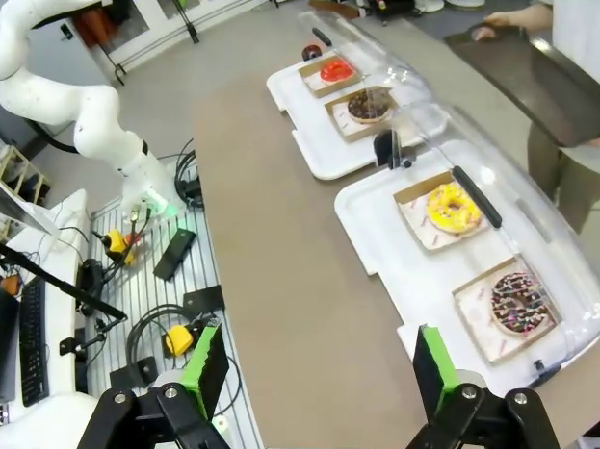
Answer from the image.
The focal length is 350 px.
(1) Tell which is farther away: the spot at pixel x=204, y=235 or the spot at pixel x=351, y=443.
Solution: spot at pixel x=204, y=235
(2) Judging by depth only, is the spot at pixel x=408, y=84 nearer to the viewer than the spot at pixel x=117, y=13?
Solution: yes
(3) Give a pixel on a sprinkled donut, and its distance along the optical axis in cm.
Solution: x=516, y=302, 43.2 centimetres
